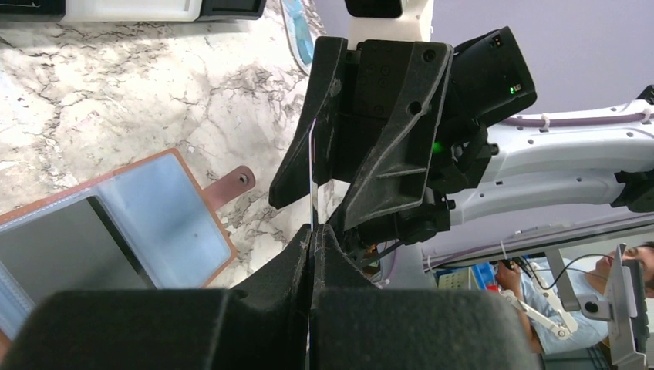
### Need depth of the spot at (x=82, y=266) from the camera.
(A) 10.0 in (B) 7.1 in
B

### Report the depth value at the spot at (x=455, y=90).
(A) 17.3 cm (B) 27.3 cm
B

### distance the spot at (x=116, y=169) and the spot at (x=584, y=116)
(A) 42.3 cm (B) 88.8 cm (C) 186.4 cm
A

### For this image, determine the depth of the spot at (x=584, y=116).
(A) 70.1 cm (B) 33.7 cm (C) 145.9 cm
B

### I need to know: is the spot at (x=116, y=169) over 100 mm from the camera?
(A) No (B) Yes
B

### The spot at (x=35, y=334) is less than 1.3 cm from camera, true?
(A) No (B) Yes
A

